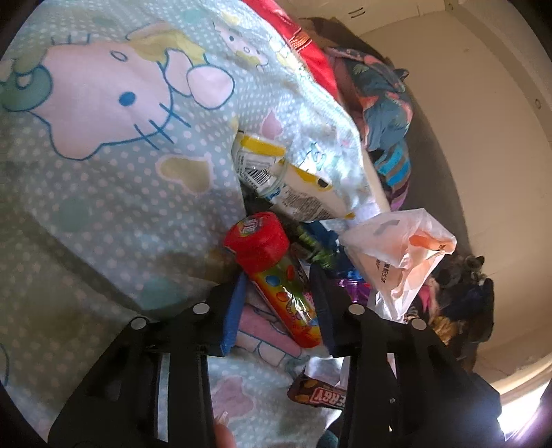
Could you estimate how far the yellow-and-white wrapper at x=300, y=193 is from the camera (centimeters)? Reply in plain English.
Seen from the camera, the yellow-and-white wrapper at x=300, y=193 lies at a depth of 15.7cm.
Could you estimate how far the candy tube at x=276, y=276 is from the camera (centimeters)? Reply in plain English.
Seen from the camera, the candy tube at x=276, y=276 lies at a depth of 10.8cm.
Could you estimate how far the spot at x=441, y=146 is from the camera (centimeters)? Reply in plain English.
Seen from the camera, the spot at x=441, y=146 lies at a depth of 144.4cm.
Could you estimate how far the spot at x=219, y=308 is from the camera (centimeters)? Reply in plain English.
Seen from the camera, the spot at x=219, y=308 lies at a depth of 7.8cm.
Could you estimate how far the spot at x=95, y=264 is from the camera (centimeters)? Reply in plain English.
Seen from the camera, the spot at x=95, y=264 lies at a depth of 5.9cm.
